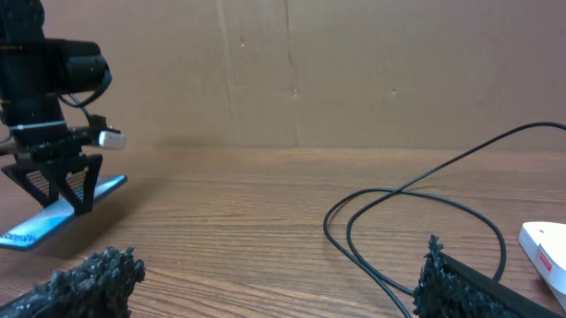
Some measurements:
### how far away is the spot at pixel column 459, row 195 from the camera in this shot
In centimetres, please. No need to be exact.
Somewhere near 44 centimetres.

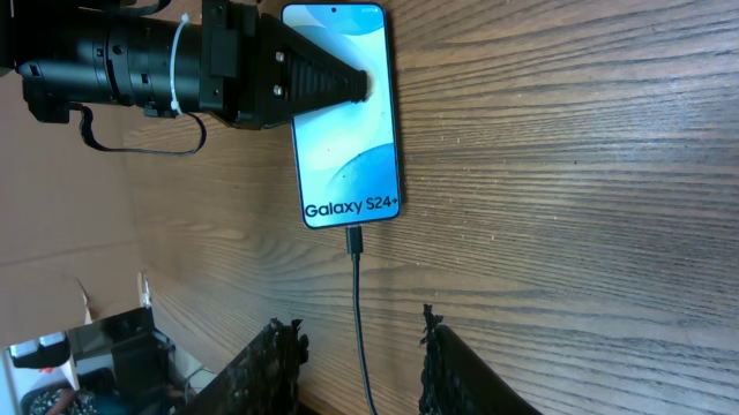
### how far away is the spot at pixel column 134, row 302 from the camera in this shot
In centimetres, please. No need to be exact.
Somewhere near 79 centimetres.

